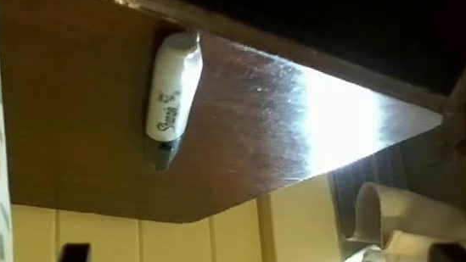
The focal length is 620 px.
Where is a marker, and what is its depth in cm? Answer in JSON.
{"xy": [176, 86], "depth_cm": 27.6}
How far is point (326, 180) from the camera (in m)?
0.71
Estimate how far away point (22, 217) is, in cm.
49.1
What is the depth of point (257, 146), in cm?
38.6
